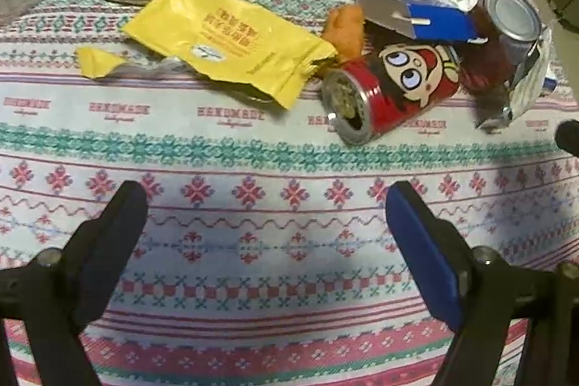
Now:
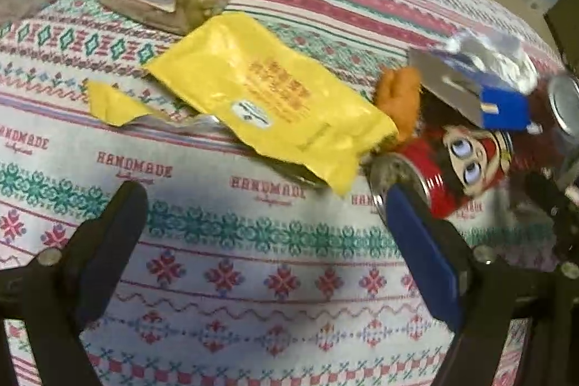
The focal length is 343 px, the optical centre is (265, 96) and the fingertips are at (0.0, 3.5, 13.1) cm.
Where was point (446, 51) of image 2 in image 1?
out of view
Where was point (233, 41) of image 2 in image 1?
[189, 1]
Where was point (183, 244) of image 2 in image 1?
[160, 166]
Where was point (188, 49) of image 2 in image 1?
[153, 11]
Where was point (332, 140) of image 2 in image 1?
[277, 64]
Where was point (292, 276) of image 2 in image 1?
[257, 186]
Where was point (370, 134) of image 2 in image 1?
[310, 55]
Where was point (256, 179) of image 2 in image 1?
[219, 107]
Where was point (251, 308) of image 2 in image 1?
[223, 217]
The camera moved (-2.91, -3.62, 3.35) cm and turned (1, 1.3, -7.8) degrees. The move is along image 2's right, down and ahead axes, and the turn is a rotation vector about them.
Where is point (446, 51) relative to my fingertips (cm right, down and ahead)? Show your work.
In image 1: out of view, so can't triangulate
Depth by eye ≈ 22.4 cm
Right of the camera ≈ 13.2 cm
Down from the camera ≈ -3.3 cm
From the fingertips = (right, down, depth) - fingertips = (13.2, -3.3, 22.4) - (0.0, 3.5, 13.1) = (13.2, -6.8, 9.3) cm
Between the fingers? no
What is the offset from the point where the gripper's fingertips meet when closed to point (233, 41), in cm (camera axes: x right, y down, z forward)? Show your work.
In image 1: (189, 1)
Lens distortion: too large to triangulate
Depth by eye ≈ 18.1 cm
Right of the camera = (x - centre x) · depth / focal length = (233 - 265) · 18.1 / 343 = -1.7 cm
Down from the camera = (y - centre y) · depth / focal length = (41 - 96) · 18.1 / 343 = -2.9 cm
From the fingertips = (right, down, depth) - fingertips = (-1.7, -2.9, 18.1) - (0.0, 3.5, 13.1) = (-1.7, -6.4, 5.0) cm
Between the fingers? no
